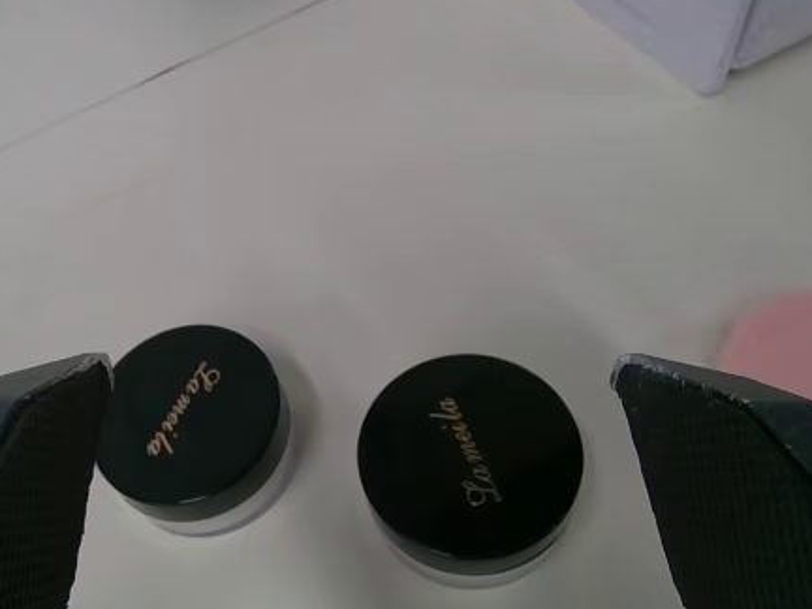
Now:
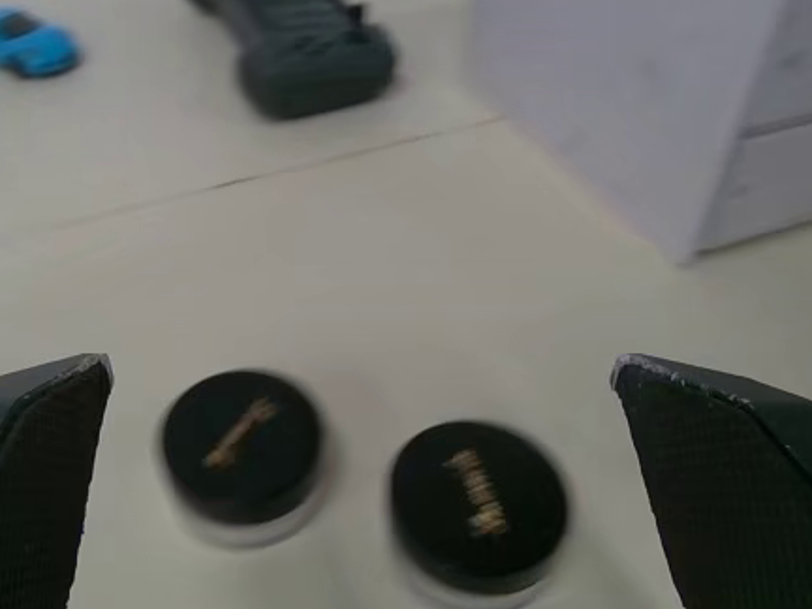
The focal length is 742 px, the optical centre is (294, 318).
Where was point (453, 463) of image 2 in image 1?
[438, 414]
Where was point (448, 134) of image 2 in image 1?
out of view
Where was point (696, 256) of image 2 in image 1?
[726, 79]
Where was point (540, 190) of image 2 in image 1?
[527, 20]
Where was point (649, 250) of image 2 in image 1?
[666, 80]
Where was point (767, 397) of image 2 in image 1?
on the gripper
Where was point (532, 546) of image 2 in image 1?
[538, 511]
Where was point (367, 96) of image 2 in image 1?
out of view
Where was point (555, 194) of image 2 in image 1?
[546, 22]
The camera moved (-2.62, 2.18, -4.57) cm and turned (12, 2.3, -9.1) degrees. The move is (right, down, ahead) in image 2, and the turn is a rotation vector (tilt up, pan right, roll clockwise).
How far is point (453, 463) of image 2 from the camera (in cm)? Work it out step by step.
Same point in image 1: (438, 414)
Lens distortion: small
With the camera's turn undone = (438, 414) rotated by (-12, -2.3, 9.1) degrees = (384, 598)
Disparity in y = 598 - 463 = 135 px
Pixels from centre = 598 - 318 = 280 px
Depth = (focal length * move down - pixels from centre * move ahead) / disparity = (742 * 2.18 - 280 * (-4.57)) / 135 = (1617.56 - (-1279.6)) / 135 = 2897.16 / 135 = 21.5 cm
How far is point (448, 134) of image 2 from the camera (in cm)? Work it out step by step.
Same point in image 1: out of view, so can't triangulate
Depth ≈ 40.1 cm
